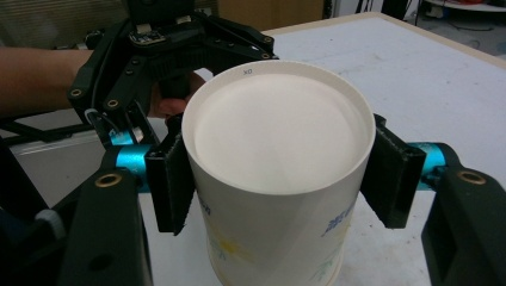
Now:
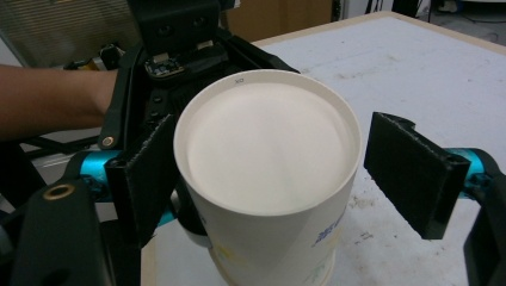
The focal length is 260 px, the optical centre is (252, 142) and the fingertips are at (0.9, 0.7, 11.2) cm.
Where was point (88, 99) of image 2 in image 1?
[69, 75]
